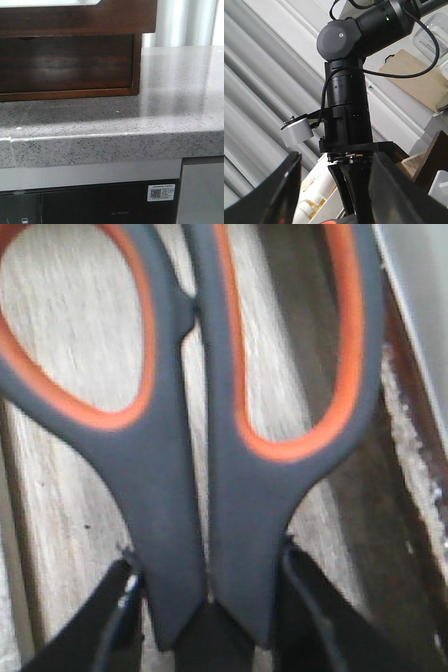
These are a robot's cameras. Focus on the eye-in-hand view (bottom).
find the forward offset of the open drawer at (x=73, y=316) from the fingertips along the gripper's axis
I need it in inches.
=> roughly 4.7 inches
Gripper needs to face the scissors at (x=167, y=512). What's the shift across and up/down? I need it in inches.
=> left: 0.3 inches, up: 0.9 inches
If you want to line up with the open drawer at (x=73, y=316), is it a left or a right move?
=> left
Need the vertical delta between the gripper's pointing axis and the open drawer at (x=73, y=316) in tool coordinates. I need it in inches.
=> up: 1.4 inches
